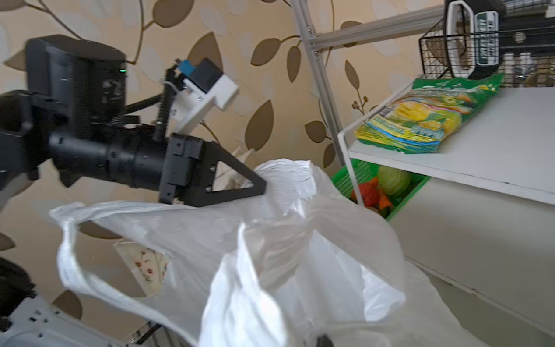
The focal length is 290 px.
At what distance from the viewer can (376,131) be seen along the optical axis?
38.4 centimetres

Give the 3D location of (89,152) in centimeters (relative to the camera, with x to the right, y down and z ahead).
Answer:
(-17.5, -1.8, 30.8)

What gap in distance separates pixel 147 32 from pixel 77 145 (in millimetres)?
497

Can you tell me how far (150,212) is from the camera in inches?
12.38

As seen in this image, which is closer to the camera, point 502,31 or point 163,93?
point 163,93

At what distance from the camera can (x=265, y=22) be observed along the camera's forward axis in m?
0.853

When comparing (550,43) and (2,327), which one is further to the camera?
(2,327)

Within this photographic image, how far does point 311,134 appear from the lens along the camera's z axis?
39.45 inches

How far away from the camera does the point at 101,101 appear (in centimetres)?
29.4

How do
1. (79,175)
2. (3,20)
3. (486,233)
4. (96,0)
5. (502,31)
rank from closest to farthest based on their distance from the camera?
1. (79,175)
2. (502,31)
3. (486,233)
4. (3,20)
5. (96,0)

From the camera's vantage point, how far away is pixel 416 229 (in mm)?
470

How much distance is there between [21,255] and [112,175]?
20.68 inches

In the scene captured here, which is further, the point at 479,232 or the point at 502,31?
the point at 479,232

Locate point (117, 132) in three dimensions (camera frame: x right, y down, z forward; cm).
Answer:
(-15.5, -3.7, 31.7)

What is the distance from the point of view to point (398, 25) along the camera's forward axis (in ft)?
2.103

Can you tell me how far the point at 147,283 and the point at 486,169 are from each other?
58.0cm

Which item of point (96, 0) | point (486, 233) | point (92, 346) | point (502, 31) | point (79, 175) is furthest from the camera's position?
point (96, 0)

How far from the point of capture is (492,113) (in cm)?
33.9

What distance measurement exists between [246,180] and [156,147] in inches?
4.09

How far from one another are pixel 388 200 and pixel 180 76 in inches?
24.07

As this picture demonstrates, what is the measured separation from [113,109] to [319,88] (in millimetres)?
759

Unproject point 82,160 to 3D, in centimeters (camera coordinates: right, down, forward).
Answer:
(-18.3, -1.1, 31.0)

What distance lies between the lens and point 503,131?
30.3 cm
